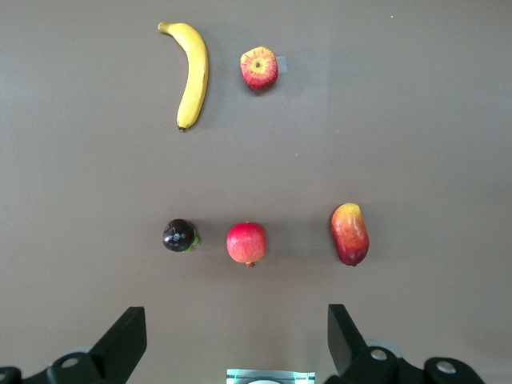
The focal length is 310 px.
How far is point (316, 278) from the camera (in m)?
0.643
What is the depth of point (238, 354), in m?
0.680
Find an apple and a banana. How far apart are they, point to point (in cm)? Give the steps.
Apple: pixel (258, 63), depth ≈ 51.7 cm
Banana: pixel (184, 34), depth ≈ 53.6 cm
Offset in the image plane ≈ 14.3 cm
Depth offset = 53.6 − 51.7 = 1.9 cm
Total distance = √(offset in the image plane² + depth offset²) = √(14.3² + 1.9²) = 14.4 cm
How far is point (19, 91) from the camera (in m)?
0.587
